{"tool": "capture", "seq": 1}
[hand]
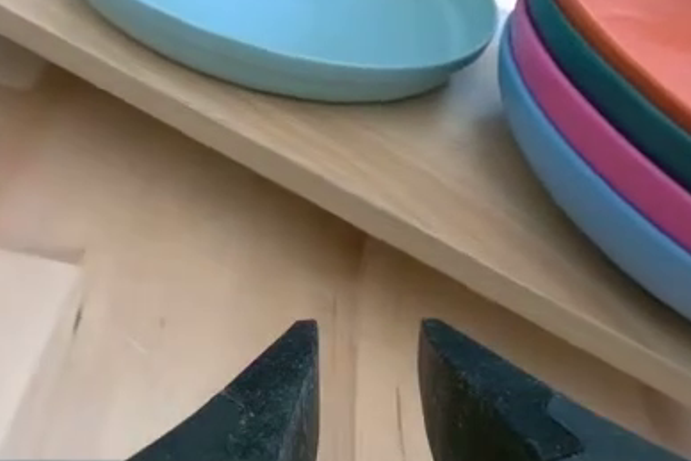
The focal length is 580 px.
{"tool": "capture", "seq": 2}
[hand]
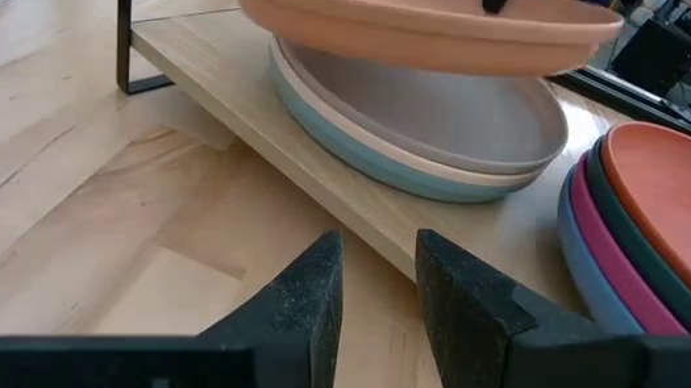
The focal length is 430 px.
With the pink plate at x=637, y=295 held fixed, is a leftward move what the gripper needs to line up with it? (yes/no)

no

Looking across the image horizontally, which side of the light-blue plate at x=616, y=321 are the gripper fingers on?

left

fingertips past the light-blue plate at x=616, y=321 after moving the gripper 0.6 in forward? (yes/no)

no

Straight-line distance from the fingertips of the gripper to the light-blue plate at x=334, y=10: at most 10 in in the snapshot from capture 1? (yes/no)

yes

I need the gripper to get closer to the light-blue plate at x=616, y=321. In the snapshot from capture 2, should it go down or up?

down

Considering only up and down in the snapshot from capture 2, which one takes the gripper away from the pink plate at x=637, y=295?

up

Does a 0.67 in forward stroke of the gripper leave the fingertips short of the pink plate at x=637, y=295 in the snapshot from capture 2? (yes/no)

yes

